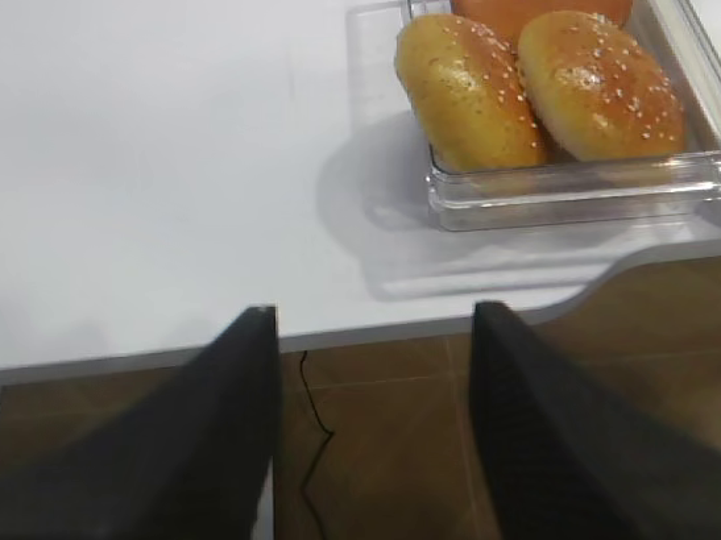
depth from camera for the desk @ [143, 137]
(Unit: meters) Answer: 0.355m.
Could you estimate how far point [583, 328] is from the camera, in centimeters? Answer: 113.1cm.
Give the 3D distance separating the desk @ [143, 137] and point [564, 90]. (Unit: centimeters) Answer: 22.5cm.
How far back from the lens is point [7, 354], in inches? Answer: 11.6in.
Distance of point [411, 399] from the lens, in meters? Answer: 1.084m.
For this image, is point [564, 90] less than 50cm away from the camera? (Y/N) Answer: Y.
